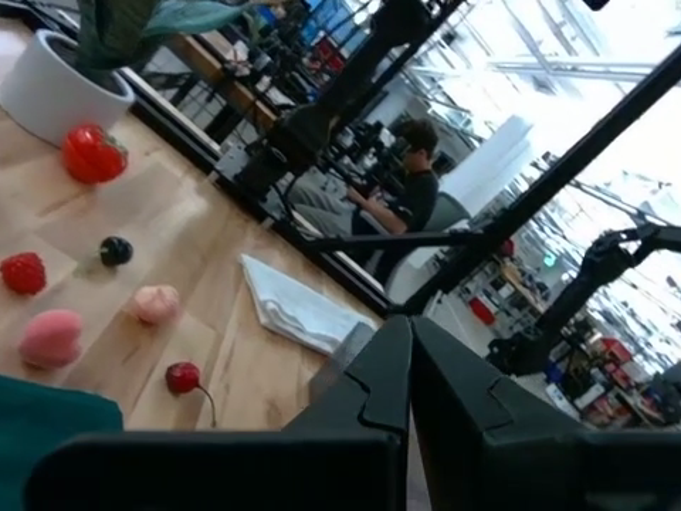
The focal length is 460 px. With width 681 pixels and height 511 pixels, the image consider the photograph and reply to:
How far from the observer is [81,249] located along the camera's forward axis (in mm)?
387

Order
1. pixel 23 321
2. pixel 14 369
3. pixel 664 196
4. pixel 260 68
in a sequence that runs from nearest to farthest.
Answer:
pixel 14 369 → pixel 23 321 → pixel 260 68 → pixel 664 196

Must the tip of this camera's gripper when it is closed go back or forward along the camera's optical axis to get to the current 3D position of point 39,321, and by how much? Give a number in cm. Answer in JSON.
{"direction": "forward", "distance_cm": 16.6}

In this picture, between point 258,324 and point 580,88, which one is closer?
point 258,324

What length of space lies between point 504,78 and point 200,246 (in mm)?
4366

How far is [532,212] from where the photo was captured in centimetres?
74.7

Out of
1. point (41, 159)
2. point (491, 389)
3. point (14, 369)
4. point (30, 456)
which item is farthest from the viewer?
point (41, 159)

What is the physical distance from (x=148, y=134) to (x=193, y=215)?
0.181 metres

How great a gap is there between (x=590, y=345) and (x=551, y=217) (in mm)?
1212

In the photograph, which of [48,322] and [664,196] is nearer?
[48,322]

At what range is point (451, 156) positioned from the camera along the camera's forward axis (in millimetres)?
4427

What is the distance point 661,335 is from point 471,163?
2.156 meters

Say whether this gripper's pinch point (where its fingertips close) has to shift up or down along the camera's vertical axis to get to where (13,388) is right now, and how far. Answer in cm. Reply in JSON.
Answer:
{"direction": "down", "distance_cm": 4.8}

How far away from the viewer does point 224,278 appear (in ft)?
1.733

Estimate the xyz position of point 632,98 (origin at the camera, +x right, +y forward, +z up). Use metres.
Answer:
(0.438, 0.657, 0.236)

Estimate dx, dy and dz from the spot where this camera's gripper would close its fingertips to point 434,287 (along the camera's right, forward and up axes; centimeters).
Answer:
(15.7, 73.3, -3.9)

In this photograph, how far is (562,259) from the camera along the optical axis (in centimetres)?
401.6

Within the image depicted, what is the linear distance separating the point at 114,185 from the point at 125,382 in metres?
0.262

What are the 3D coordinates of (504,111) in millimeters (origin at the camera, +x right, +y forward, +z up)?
(1574, 4304, 1381)

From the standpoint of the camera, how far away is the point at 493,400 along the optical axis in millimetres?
64

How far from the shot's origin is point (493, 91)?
4.314 meters

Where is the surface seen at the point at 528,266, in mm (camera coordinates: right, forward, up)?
(1741, 4132, -98)

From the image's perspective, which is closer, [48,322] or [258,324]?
[48,322]

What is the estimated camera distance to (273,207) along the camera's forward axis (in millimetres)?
781

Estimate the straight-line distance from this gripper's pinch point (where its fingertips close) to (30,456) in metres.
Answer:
0.218

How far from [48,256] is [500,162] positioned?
4265mm

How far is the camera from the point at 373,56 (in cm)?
65.5
